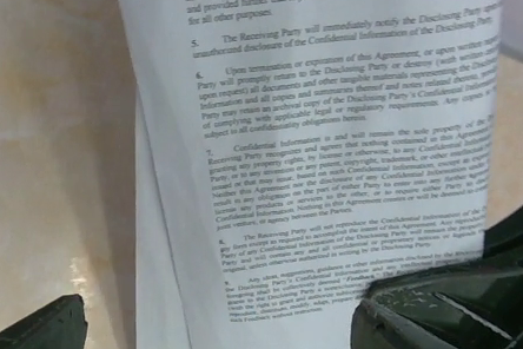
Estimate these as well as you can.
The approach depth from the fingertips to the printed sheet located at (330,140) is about ten centimetres.
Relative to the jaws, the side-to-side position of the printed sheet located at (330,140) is five centimetres right.
